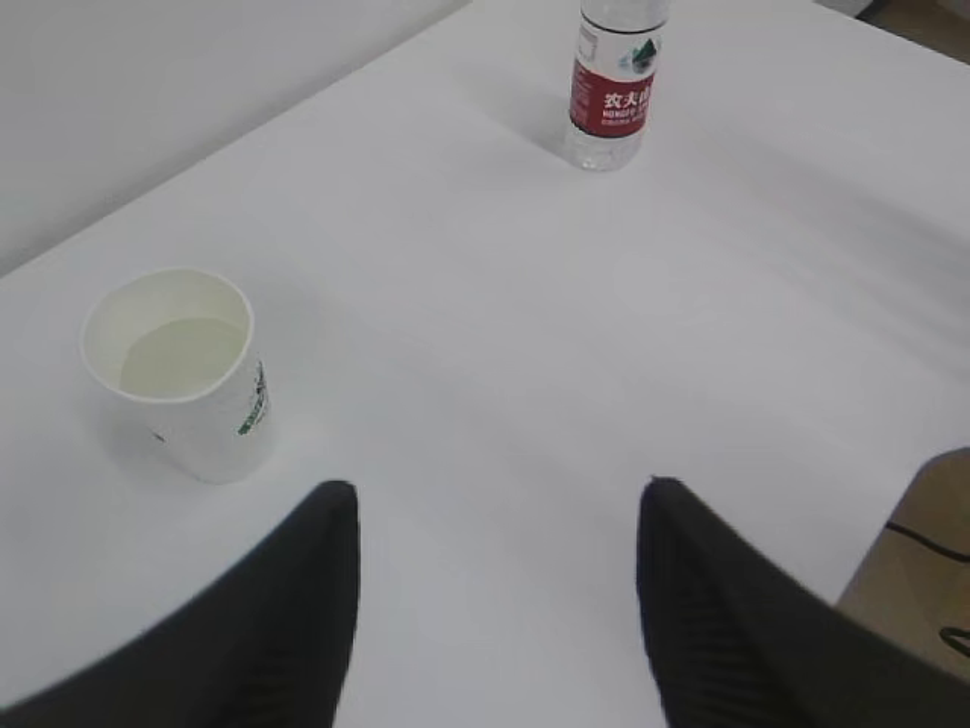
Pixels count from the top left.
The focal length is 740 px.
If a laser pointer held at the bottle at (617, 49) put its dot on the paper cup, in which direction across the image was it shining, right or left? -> Left.
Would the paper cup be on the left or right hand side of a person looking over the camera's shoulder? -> Left.
